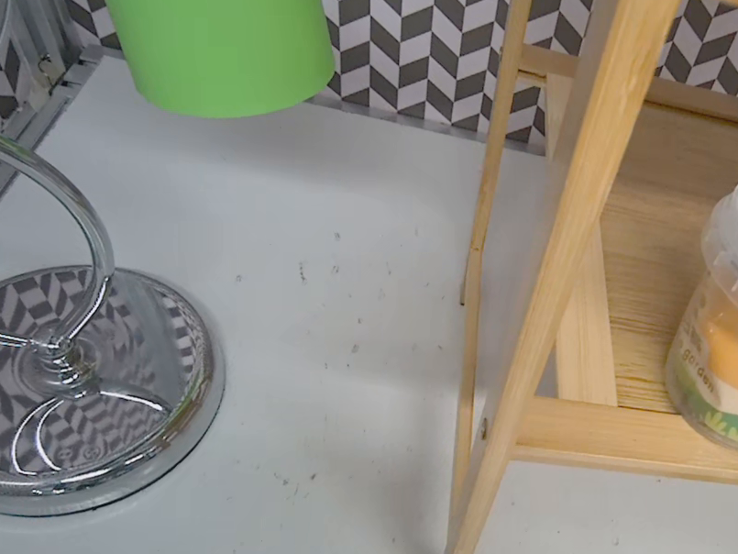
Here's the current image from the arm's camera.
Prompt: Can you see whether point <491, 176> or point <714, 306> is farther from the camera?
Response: Farther: point <491, 176>

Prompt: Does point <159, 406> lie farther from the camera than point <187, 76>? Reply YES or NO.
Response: YES

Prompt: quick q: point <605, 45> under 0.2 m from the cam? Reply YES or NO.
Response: YES

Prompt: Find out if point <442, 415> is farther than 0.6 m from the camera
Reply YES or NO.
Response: NO

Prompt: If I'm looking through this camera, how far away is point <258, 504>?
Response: Approximately 0.361 m.

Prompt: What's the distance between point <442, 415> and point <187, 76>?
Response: approx 0.227 m

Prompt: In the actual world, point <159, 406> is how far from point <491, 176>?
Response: Approximately 0.231 m.

